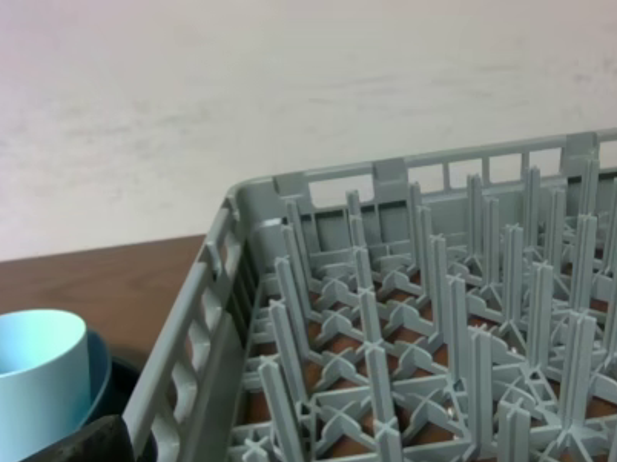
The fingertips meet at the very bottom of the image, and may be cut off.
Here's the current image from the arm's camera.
the large grey plastic dishwasher rack at 541,304 L-R distance from jaws: right: 10 cm
the large grey plastic dishwasher rack at 541,304 axial distance ahead of gripper: 21 cm
